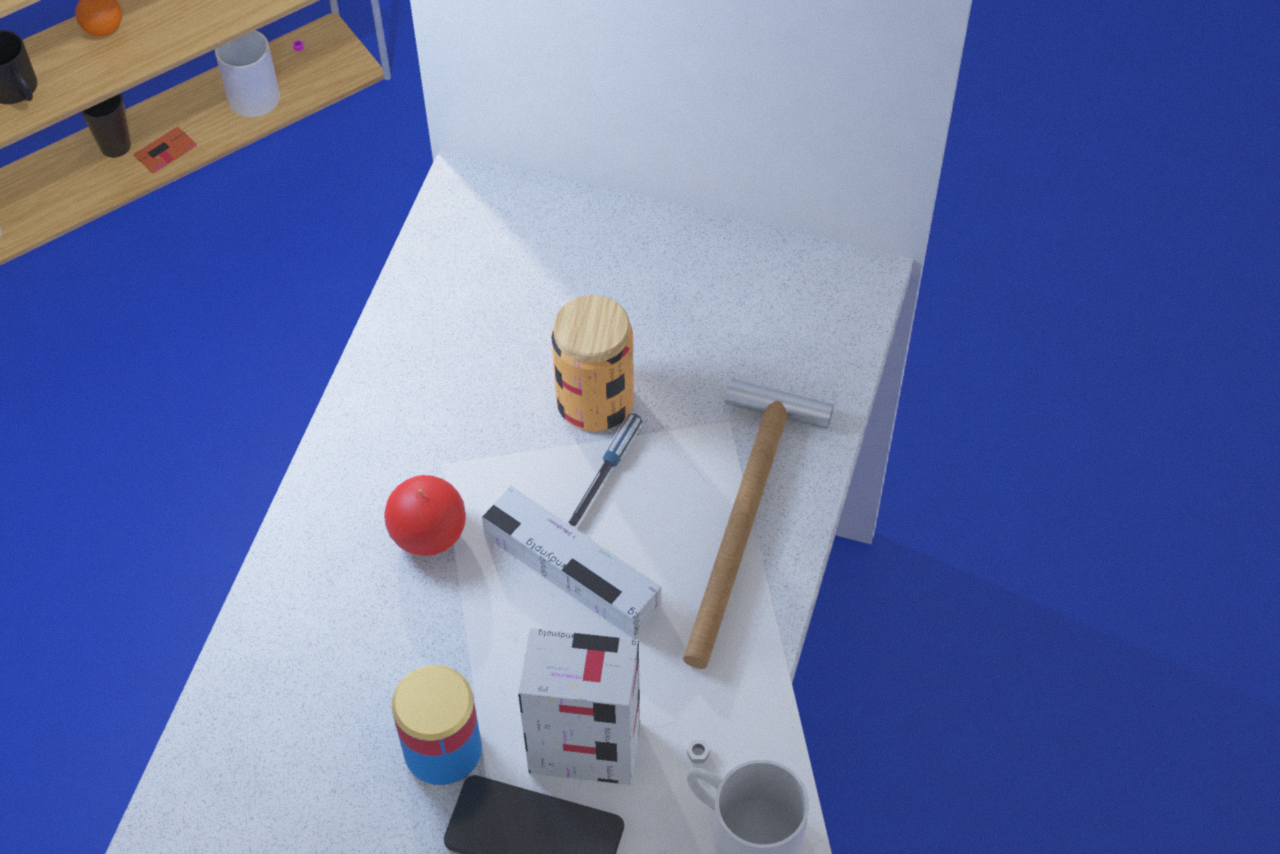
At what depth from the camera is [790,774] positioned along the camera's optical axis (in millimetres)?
1763

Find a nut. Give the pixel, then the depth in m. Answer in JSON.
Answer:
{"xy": [698, 745], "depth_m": 1.866}

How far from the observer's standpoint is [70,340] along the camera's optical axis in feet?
9.548

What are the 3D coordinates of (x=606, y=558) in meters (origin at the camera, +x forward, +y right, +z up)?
(1.936, -0.033, -0.128)

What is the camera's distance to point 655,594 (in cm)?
191.7

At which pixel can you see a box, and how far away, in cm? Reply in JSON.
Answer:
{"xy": [580, 705], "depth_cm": 171.7}

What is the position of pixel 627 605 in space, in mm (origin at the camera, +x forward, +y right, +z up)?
(1908, -12, -172)

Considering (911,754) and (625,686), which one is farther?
(911,754)

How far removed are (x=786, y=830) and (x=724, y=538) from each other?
304mm

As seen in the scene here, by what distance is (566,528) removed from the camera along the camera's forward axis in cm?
195.5

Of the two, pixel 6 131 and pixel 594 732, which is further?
pixel 6 131

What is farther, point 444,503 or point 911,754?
point 911,754

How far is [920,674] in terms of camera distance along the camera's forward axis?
260.5cm

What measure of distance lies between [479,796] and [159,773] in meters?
0.304

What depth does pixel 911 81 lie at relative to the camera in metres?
1.965

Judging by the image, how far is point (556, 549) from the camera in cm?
194.2

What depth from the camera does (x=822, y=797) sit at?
2512 millimetres

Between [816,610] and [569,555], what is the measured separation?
0.791 metres

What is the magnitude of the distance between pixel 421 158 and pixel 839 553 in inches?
36.93
